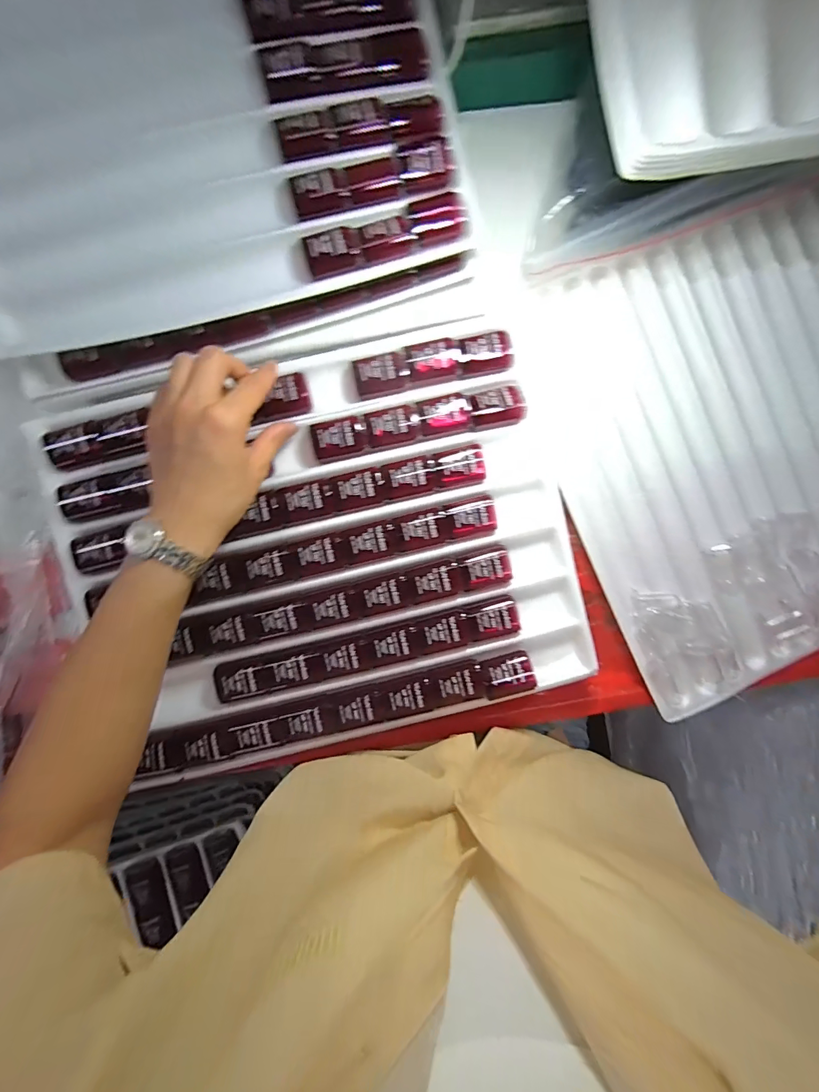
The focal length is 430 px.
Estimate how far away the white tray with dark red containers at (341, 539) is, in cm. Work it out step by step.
Edges: (82, 607), (558, 488)
Physical span ~ 39.3 cm
Span in pixels = sqrt((558 - 82)**2 + (607 - 488)**2) = 491 px
Distance from the camera = focal length * physical span / span in pixels = 430 * 39.3 / 491 = 34.4 cm
